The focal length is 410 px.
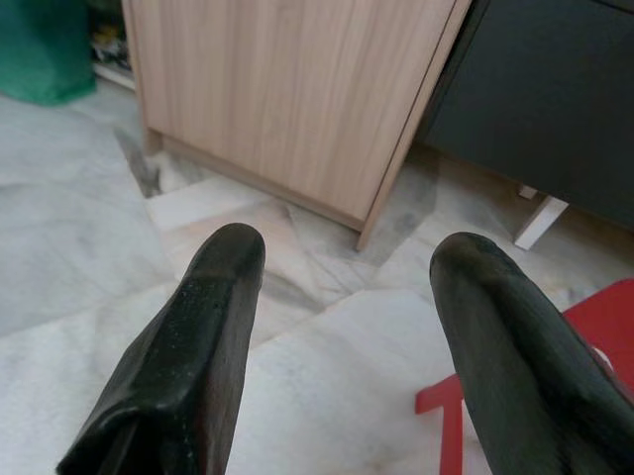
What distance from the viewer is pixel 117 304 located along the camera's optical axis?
28.01 inches

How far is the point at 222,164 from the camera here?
0.939 metres

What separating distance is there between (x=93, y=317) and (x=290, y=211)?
459 mm

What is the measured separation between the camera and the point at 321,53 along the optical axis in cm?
65.1

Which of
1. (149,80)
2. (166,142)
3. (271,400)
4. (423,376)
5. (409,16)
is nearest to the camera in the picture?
(409,16)

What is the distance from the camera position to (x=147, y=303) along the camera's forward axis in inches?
28.50

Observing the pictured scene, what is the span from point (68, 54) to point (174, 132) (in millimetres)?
389

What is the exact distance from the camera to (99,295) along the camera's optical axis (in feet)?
2.345

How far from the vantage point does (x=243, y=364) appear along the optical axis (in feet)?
0.288

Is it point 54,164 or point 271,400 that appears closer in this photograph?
point 271,400

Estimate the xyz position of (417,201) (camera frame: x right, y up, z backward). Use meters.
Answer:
(0.268, 0.096, -1.078)

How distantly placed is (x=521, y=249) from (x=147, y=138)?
0.965 m

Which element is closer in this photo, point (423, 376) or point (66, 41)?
point (423, 376)

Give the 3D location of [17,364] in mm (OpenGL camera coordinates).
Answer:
(-459, -195, -612)

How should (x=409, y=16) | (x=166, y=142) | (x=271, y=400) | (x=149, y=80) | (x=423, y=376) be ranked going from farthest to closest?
(x=166, y=142) > (x=149, y=80) > (x=423, y=376) > (x=271, y=400) > (x=409, y=16)

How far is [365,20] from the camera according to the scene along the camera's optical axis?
59.2 centimetres

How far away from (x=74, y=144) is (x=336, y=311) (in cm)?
72.9

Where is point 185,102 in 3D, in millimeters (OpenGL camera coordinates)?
(-272, 278, -827)

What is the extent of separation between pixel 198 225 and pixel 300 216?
0.760 ft

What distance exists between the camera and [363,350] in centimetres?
74.8

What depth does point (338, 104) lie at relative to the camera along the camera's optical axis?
2.294 ft

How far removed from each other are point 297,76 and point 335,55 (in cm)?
8.2

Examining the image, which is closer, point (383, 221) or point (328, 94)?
point (328, 94)
